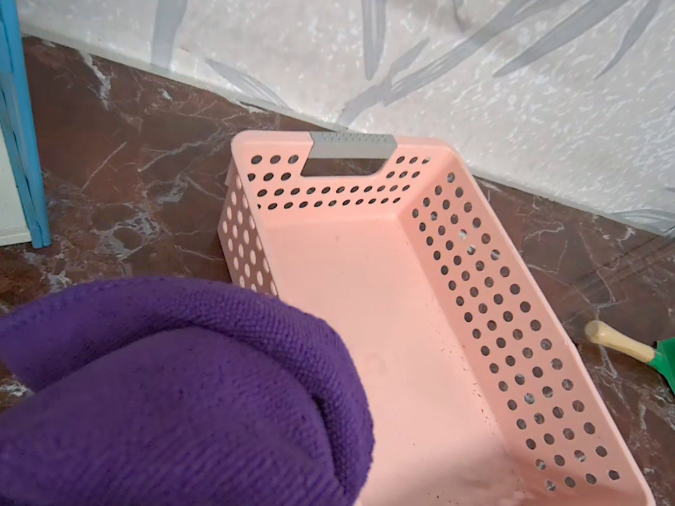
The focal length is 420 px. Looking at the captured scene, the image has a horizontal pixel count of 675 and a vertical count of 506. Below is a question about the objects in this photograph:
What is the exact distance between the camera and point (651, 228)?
0.764 m

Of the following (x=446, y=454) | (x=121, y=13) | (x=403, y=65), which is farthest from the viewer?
(x=403, y=65)

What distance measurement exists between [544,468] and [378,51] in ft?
1.248

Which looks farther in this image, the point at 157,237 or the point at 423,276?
the point at 423,276

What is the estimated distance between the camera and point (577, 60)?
50.3 cm

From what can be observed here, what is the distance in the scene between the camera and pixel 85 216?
0.935 ft

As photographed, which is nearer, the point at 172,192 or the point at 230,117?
the point at 172,192

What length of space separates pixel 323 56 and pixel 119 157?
22.7 cm

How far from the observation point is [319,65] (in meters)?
0.455

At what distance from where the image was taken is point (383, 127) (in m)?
0.524

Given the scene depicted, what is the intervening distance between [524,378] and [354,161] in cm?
21.0

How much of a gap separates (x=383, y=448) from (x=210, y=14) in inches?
14.91

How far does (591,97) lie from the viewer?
0.543 metres

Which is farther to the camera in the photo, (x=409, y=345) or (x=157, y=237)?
(x=409, y=345)

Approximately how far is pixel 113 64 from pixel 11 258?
203 mm

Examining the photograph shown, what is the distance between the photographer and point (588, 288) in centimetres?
54.2

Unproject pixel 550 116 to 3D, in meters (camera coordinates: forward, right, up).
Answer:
(0.554, 0.243, 0.145)

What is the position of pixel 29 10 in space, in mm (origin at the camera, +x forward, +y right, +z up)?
(348, -261, 191)

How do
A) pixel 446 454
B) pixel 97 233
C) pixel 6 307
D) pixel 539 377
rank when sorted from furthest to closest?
pixel 539 377
pixel 446 454
pixel 97 233
pixel 6 307

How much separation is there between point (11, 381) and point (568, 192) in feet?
2.290

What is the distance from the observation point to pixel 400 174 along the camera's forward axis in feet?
1.273

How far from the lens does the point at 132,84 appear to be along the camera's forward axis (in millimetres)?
371

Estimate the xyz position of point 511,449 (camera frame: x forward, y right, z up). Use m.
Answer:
(0.351, 0.138, -0.150)
